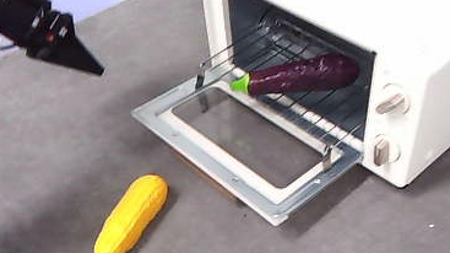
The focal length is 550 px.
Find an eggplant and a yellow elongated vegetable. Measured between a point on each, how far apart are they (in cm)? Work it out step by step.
Eggplant: pixel (327, 71), depth ~ 68.9 cm
Yellow elongated vegetable: pixel (145, 195), depth ~ 68.0 cm
Gap across the image ~ 27.4 cm
Depth gap = 68.9 - 68.0 = 0.9 cm
Straight-line distance = sqrt(gap across the image**2 + depth gap**2) = sqrt(27.4**2 + 0.9**2) = 27.4 cm
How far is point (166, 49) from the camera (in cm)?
94.5
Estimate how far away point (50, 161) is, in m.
0.780
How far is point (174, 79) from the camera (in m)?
0.890
